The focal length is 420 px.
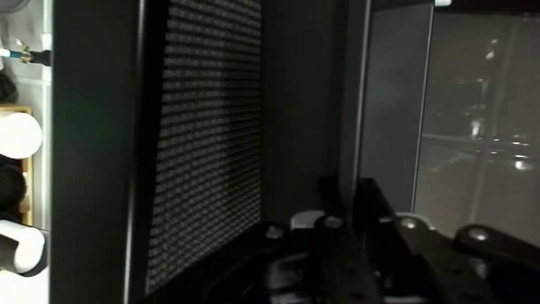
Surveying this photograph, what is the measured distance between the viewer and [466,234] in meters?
0.119

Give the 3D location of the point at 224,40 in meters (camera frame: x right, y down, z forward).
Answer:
(-0.025, -0.062, 0.234)

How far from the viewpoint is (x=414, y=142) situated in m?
0.307

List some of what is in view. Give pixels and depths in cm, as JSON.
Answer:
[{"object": "black tray", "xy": [357, 81], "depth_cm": 14.9}, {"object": "black vertical panel", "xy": [93, 156], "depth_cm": 18.8}]

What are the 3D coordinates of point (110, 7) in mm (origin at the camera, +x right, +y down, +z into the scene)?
(-66, -60, 174)

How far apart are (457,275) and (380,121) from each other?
225 millimetres

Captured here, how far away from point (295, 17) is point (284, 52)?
0.014 meters

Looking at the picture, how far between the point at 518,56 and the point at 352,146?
343 millimetres

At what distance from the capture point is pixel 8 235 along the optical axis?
589mm

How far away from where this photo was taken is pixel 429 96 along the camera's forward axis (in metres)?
0.442

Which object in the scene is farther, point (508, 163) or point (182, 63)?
point (508, 163)

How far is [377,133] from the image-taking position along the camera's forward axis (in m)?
0.312

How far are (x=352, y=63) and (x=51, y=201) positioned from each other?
154 mm

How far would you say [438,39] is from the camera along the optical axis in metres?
0.430

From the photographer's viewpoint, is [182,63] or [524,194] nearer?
[182,63]

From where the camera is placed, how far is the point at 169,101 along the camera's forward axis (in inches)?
7.69

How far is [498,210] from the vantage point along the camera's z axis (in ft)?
1.422

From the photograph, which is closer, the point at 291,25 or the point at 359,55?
the point at 359,55
